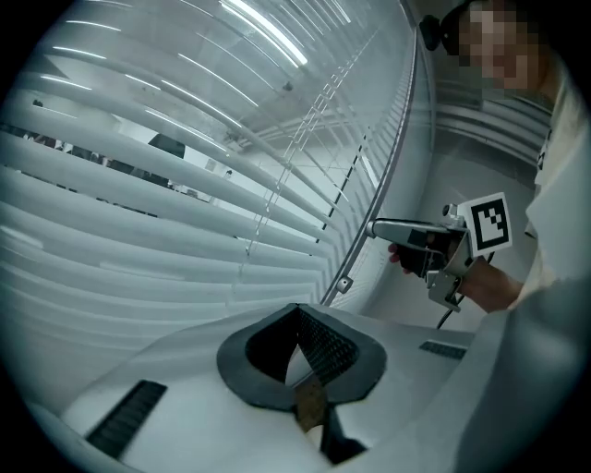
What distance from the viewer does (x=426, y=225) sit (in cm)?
13.8

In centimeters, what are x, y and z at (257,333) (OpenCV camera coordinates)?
(-2.1, 5.1, 6.4)

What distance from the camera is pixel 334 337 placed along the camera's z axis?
0.207 feet

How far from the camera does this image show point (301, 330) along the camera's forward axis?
0.313 feet

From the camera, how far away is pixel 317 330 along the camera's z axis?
0.08m

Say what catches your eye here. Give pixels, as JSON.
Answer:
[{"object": "slats", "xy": [140, 197]}]

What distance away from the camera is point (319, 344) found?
0.08m

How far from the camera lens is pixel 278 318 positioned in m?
0.08

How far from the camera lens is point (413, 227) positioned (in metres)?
0.15

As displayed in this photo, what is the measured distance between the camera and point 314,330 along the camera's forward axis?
0.08 meters
